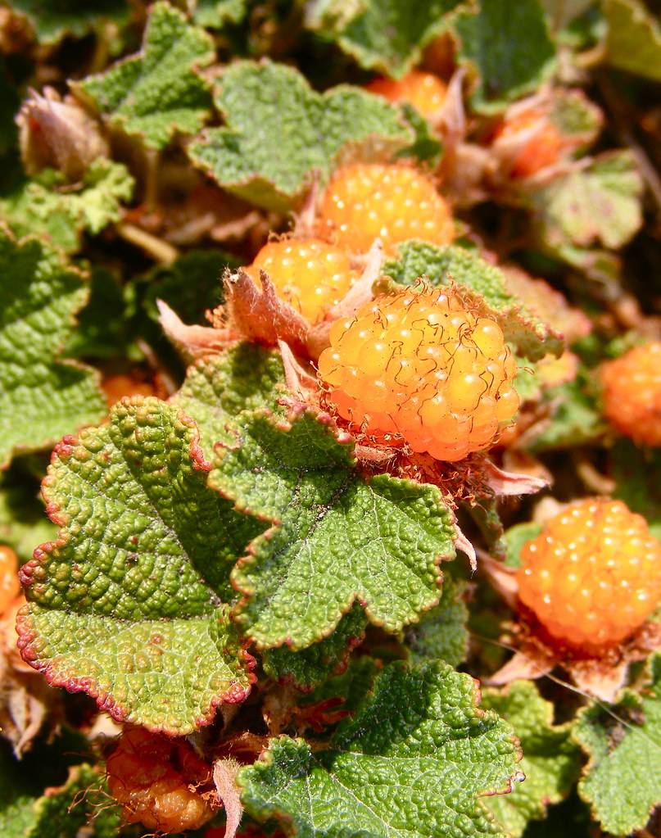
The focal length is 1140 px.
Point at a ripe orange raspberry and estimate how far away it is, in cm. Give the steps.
Pixel: (420, 373)
Opposite edges: (325, 350), (518, 400)
Span in pixels = √((518 − 325)² + (400 − 350)²) = 199 px
Physical span ≈ 1.6 cm
Depth = focal length × physical span / span in pixels = 1140 × 1.6 / 199 = 9.2 cm
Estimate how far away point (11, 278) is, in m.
0.12
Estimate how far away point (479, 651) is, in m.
0.12
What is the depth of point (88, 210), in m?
0.12
